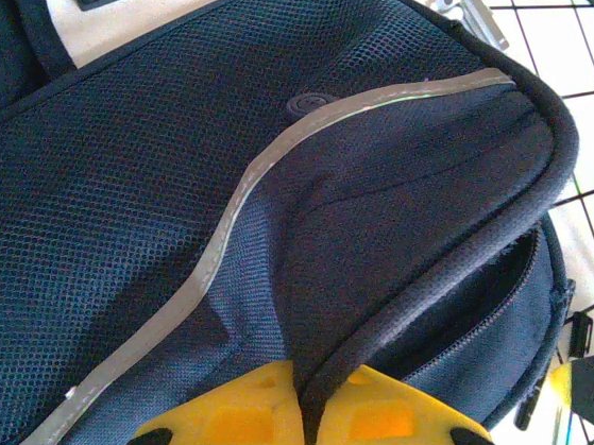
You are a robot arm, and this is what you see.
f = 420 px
ok so pixel (x=524, y=33) and pixel (x=376, y=135), which one is further away from the camera in this shot Answer: Pixel (x=524, y=33) is more distant.
What distance is pixel (x=369, y=164) from the camera at? Answer: Maybe 4.5 inches.
depth check: pixel (x=402, y=306) vs pixel (x=75, y=76), which is farther Answer: Pixel (x=75, y=76) is further away.
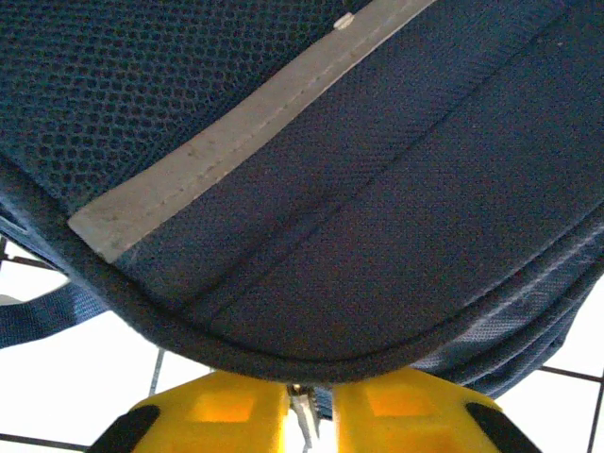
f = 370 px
ok so pixel (x=161, y=404) and pixel (x=126, y=407), which one is further away from the camera in this shot Answer: Pixel (x=126, y=407) is more distant.
What distance is pixel (x=83, y=366) from the camera at? Answer: Maybe 8.5 inches.
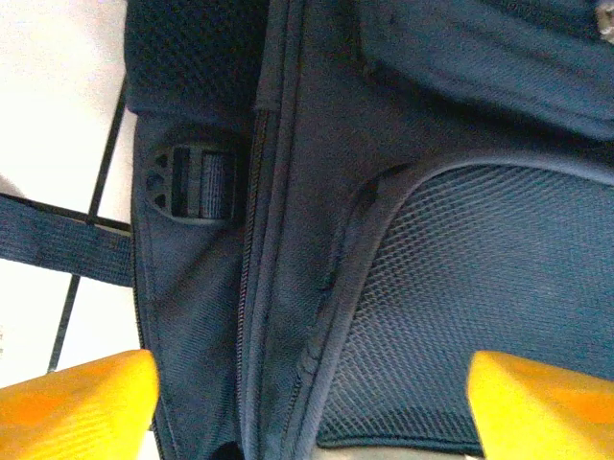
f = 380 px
ok so pixel (x=368, y=65) and pixel (x=126, y=152), which one is further away from the camera in this shot Answer: Pixel (x=126, y=152) is more distant.
What distance is pixel (x=112, y=262) from the camera at? Answer: Maybe 7.0 inches.
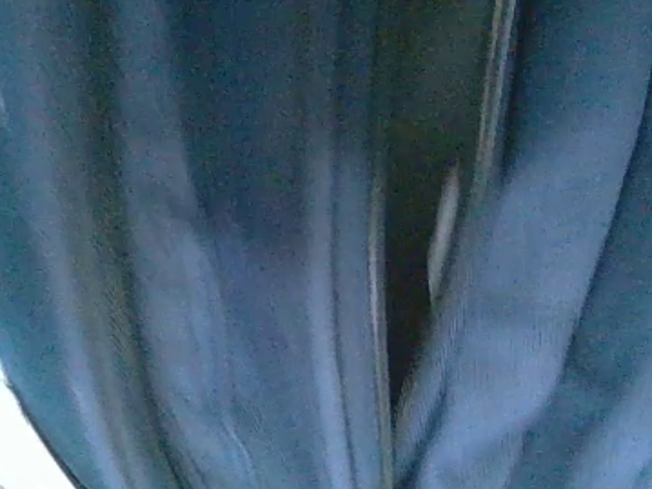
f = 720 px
What distance is pixel (x=587, y=466) from the camera at? Answer: Maybe 5.4 inches.
